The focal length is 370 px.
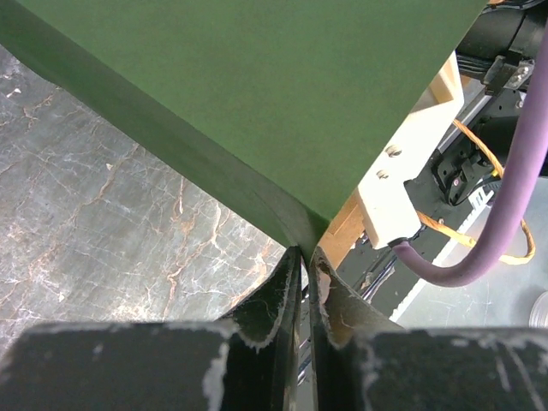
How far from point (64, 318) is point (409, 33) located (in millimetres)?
313

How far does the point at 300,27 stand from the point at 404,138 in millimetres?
55

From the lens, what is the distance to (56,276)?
0.965ft

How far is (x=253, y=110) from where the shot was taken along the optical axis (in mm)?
97

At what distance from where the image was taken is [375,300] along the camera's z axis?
0.432 meters

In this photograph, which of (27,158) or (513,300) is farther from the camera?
(513,300)

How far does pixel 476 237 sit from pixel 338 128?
0.497m

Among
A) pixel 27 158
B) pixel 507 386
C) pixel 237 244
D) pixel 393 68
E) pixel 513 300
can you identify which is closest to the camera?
pixel 507 386

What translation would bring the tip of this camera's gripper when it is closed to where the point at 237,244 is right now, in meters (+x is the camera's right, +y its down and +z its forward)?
(-0.046, 0.018, 0.205)

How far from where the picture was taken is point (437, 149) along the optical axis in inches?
17.83

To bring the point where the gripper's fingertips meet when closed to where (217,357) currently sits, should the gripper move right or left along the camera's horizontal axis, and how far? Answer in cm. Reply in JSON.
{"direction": "left", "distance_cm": 1.7}

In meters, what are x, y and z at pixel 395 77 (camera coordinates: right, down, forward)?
(0.033, -0.034, 0.096)

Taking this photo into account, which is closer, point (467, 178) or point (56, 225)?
point (56, 225)

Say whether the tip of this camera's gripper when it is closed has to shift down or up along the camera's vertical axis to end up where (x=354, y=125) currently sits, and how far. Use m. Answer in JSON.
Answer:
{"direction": "up", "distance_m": 0.040}

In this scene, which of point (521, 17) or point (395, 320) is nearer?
point (521, 17)

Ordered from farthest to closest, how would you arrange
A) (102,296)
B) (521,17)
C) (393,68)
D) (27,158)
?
(102,296) → (27,158) → (521,17) → (393,68)

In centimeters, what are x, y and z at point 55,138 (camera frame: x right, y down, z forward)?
(-15.8, -4.9, 28.4)

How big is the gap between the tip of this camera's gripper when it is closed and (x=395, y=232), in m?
0.039

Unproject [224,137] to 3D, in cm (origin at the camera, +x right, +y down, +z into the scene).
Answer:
(-1.2, -1.7, 9.7)

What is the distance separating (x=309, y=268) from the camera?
0.389 ft

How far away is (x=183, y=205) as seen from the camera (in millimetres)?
329

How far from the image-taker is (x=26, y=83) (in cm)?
27.3

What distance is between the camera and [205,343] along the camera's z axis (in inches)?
1.31

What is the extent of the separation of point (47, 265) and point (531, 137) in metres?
0.317

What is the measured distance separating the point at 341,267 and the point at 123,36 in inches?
13.72

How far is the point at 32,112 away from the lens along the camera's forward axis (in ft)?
0.906

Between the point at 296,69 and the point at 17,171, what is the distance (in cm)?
25.8
